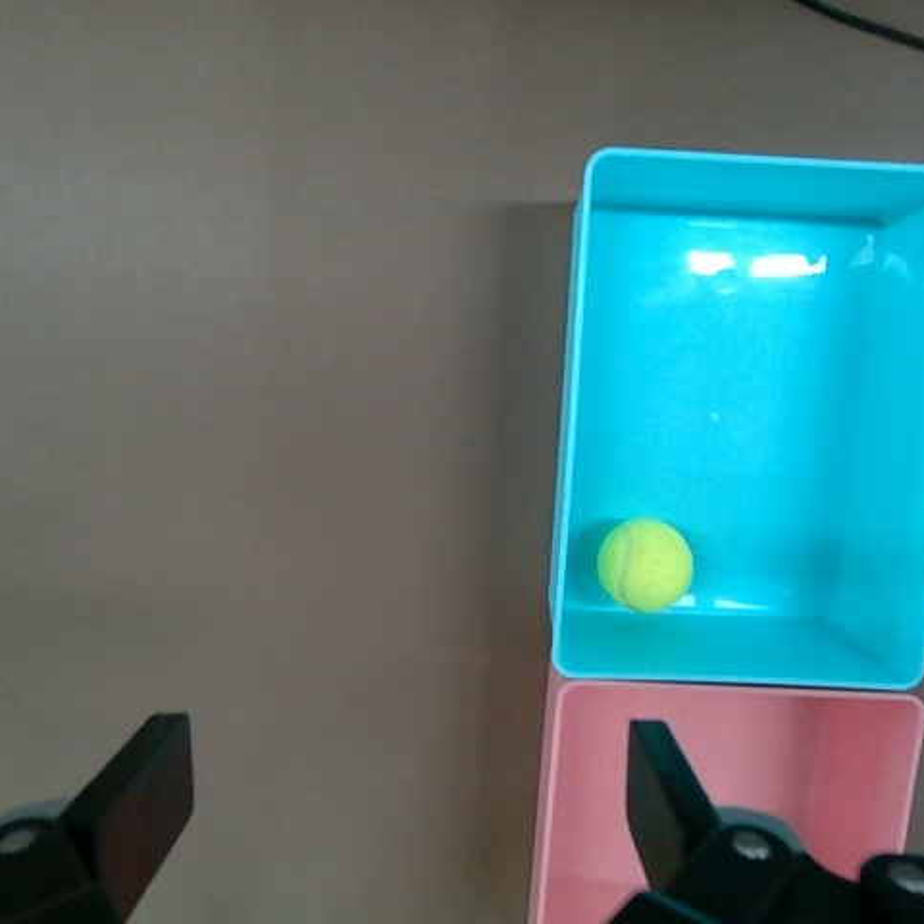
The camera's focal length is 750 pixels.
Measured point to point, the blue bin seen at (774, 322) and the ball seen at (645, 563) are 0.200 m apart.
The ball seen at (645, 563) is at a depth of 0.505 m.
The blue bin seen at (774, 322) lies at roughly 0.537 m from the camera.
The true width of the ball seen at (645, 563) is 0.064 m.
